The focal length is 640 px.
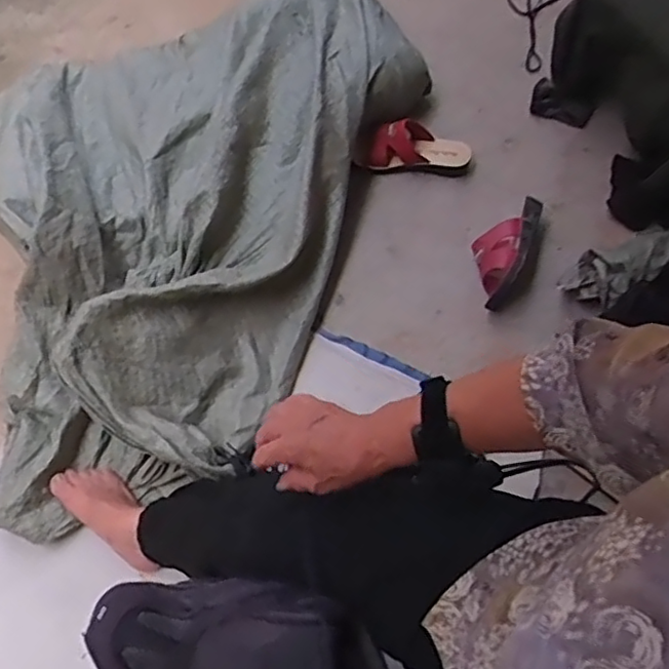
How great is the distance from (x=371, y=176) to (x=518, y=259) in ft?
1.179

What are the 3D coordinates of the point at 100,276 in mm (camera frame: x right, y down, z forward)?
(-382, -94, 1042)

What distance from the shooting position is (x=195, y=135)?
3.846 feet

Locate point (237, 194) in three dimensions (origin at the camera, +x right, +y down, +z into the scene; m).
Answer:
(-0.170, -0.245, 1.121)

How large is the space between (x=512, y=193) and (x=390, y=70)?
13.23 inches

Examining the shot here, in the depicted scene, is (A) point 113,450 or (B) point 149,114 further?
(B) point 149,114

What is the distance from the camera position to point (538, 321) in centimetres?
109.2

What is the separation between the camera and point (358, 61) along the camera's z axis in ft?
3.972

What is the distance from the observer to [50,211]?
3.257ft

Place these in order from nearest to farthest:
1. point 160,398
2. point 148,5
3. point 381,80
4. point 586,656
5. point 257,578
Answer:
point 586,656 → point 257,578 → point 160,398 → point 381,80 → point 148,5

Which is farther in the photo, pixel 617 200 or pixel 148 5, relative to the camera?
pixel 148 5

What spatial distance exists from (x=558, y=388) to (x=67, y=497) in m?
0.779

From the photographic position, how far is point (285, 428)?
551 mm

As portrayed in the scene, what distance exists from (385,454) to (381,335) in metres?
0.632

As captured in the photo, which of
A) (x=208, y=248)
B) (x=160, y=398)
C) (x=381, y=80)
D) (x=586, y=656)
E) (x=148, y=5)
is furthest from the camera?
(x=148, y=5)

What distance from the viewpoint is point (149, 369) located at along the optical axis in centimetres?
96.9

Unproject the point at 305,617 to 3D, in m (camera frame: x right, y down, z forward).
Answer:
(-0.024, 0.230, 0.520)

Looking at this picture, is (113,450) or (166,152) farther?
(166,152)

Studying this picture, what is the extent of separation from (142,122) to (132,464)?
1.959 ft

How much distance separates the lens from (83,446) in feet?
3.331

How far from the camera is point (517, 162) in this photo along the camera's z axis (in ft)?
4.223

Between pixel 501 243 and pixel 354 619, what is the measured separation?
2.416 feet

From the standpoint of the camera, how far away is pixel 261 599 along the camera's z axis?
1.831 feet
